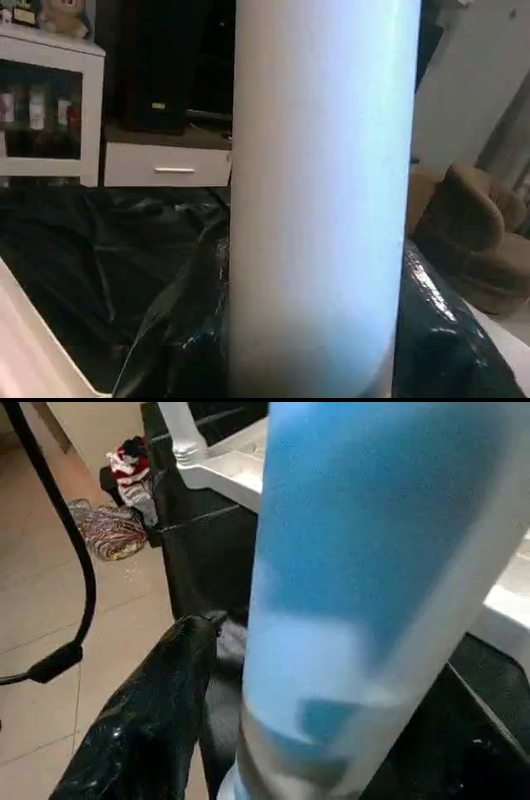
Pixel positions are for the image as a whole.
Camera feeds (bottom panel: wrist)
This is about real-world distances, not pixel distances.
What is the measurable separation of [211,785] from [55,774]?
2.259ft

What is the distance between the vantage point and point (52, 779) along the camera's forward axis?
2.207ft

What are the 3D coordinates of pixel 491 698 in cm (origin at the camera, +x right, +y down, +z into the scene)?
(12.9, 5.4, 18.2)

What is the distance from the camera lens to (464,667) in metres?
0.20

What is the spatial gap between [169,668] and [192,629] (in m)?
0.01

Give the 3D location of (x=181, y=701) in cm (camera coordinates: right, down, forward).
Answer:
(-1.6, 1.9, 6.3)

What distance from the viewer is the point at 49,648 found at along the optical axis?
92.5cm

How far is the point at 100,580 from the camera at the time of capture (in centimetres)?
110.1

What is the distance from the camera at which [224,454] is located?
0.40 meters

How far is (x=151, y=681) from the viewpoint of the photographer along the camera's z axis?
0.06 m

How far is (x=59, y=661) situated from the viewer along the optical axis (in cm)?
18.2

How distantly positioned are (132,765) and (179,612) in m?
0.24

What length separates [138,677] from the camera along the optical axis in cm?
6.3

